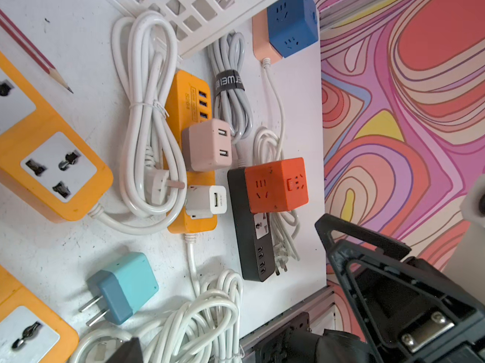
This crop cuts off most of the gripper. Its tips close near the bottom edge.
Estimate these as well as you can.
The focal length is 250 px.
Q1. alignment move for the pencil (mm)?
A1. 154 mm to the left, then 124 mm up

